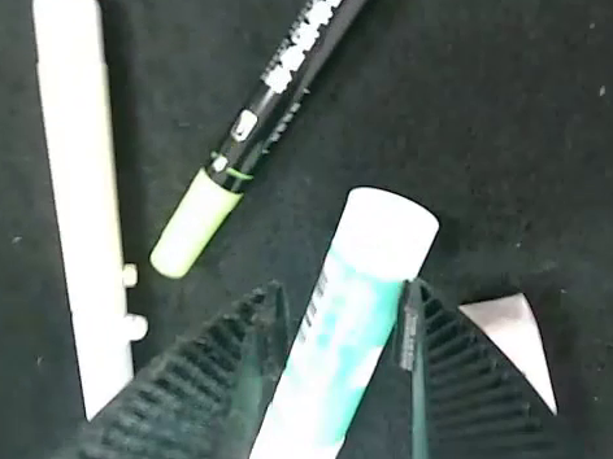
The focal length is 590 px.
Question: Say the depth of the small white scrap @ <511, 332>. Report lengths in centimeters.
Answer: About 13.6 centimeters from the camera.

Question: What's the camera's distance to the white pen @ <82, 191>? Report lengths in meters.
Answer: The depth is 0.131 meters.

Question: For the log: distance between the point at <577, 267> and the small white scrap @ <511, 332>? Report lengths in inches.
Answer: 0.9 inches or so.

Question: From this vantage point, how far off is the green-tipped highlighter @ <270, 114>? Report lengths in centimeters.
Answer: Depth: 12.4 centimeters.

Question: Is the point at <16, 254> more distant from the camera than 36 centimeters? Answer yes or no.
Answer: No

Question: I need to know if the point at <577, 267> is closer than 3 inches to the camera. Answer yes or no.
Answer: No

